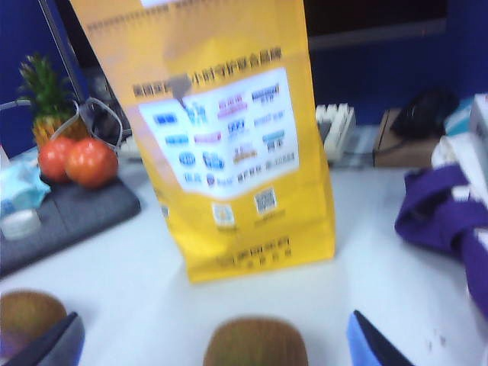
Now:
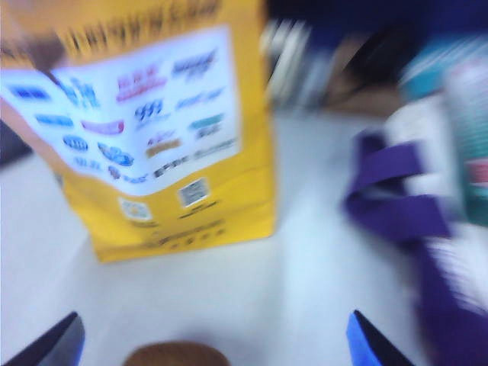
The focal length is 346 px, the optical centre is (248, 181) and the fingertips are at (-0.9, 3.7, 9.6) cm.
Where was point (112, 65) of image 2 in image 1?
[216, 93]
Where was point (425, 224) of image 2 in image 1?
[471, 217]
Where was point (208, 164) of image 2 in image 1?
[275, 174]
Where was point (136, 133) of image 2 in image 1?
[227, 141]
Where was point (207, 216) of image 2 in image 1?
[277, 229]
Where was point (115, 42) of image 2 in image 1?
[219, 78]
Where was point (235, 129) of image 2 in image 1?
[294, 144]
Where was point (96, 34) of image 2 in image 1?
[208, 74]
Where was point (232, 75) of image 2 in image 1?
[290, 102]
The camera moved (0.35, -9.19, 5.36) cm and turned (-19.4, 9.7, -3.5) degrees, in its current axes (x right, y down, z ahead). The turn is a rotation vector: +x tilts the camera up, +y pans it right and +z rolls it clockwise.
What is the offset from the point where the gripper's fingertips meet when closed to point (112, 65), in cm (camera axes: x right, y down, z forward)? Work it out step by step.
Same point in image 1: (216, 93)
Lens distortion: small
Without the rotation = (216, 93) rotated by (19.4, -9.7, 3.5) degrees = (155, -60)
Shift in y = -60 - 65 = -125 px
Pixels from centre = -60 - 181 = -241 px
Depth = (focal length * move down - pixels from centre * move ahead) / shift = (346 * (-9.19) - (-241) * 5.36) / (-125) = (-3179.74 - (-1291.76)) / (-125) = -1887.98 / (-125) = 15.1 cm
Right of the camera = (x - centre x) * depth / focal length = (112 - 248) * 15.1 / 346 = -5.9 cm
Down from the camera = (y - centre y) * depth / focal length = (65 - 181) * 15.1 / 346 = -5.1 cm
Offset = (right, down, depth) - fingertips = (-5.9, -5.1, 15.1) - (-0.9, 3.7, 9.6) = (-5.0, -8.8, 5.5) cm
Between the fingers? no
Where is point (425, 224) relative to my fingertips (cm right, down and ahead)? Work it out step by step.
Same point in image 1: (471, 217)
Lens distortion: small
Without the rotation = (471, 217) rotated by (19.4, -9.7, 3.5) degrees = (399, 111)
Shift in y = 111 - 224 = -113 px
Pixels from centre = 111 - 181 = -70 px
Depth = (focal length * move down - pixels from centre * move ahead) / shift = (346 * (-9.19) - (-70) * 5.36) / (-113) = (-3179.74 - (-375.2)) / (-113) = -2804.54 / (-113) = 24.8 cm
Right of the camera = (x - centre x) * depth / focal length = (425 - 248) * 24.8 / 346 = 12.7 cm
Down from the camera = (y - centre y) * depth / focal length = (224 - 181) * 24.8 / 346 = 3.1 cm
Offset = (right, down, depth) - fingertips = (12.7, 3.1, 24.8) - (-0.9, 3.7, 9.6) = (13.6, -0.6, 15.2) cm
Between the fingers? no
